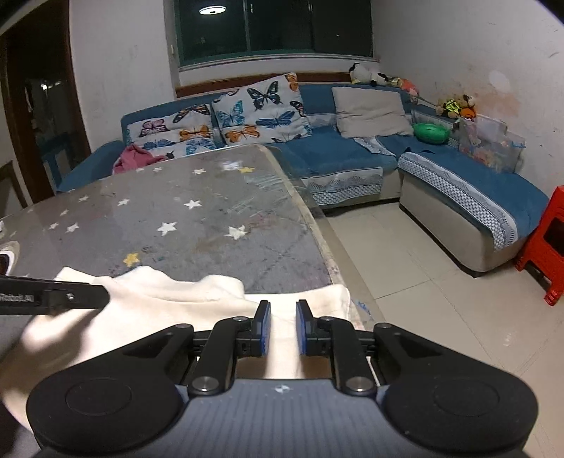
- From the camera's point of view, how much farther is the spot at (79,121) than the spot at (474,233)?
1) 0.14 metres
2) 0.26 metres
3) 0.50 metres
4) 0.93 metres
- 3)
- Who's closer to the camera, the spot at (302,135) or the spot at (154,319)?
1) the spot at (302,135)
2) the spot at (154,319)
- 2)
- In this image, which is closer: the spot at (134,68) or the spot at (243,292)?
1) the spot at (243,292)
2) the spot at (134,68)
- 1)
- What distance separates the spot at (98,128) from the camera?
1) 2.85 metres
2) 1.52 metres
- 2)
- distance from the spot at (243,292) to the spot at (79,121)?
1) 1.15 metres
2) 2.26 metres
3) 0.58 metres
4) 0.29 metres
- 2)
